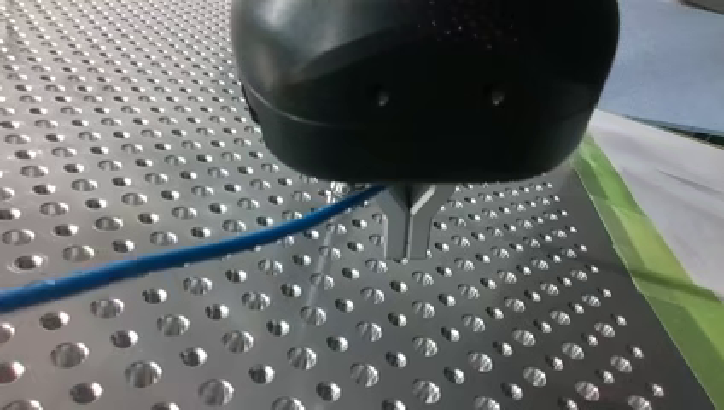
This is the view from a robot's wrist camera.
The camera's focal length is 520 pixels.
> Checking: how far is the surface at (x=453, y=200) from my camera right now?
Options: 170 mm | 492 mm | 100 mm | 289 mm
289 mm
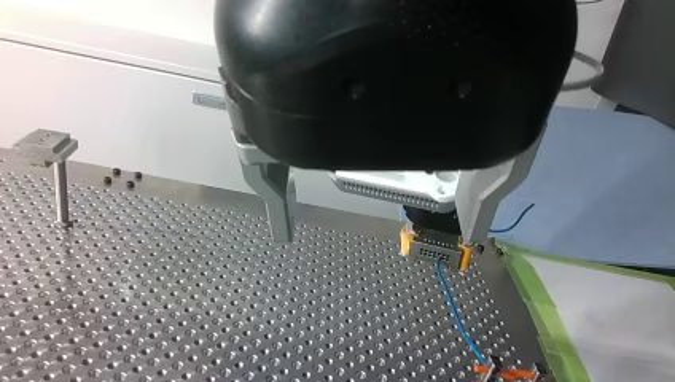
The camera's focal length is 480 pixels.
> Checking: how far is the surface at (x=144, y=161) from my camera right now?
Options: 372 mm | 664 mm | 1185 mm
1185 mm
